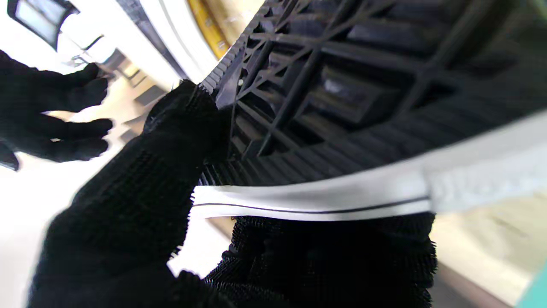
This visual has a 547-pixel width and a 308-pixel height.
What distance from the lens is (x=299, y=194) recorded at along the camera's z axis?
69mm

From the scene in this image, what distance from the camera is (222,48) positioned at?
0.768 feet

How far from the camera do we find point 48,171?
67.1 cm

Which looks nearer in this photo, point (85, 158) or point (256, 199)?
point (256, 199)

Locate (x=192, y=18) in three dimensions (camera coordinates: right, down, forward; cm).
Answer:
(-6.5, -12.6, 20.2)

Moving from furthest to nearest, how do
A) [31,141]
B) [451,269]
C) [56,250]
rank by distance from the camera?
[451,269], [31,141], [56,250]

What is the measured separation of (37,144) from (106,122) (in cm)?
6.1

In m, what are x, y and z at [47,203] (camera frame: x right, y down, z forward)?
(-0.597, 0.109, 0.625)

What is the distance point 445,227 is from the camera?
263mm

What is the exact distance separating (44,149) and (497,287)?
54.4cm

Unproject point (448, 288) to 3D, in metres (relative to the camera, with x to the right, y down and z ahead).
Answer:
(0.289, 0.199, 0.367)

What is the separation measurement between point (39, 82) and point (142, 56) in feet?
1.57

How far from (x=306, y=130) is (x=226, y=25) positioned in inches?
7.96

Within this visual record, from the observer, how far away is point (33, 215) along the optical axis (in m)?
0.61

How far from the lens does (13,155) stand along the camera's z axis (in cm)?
22.2

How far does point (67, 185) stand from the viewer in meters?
0.65

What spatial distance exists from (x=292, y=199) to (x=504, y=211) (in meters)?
0.20

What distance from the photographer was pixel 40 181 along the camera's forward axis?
0.66 m

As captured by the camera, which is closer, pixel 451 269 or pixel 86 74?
pixel 86 74

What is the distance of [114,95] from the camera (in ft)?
2.65

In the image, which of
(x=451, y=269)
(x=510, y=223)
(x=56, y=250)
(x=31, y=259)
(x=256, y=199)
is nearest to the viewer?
(x=56, y=250)

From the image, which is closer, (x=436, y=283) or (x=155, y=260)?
(x=155, y=260)

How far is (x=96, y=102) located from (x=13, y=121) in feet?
0.23
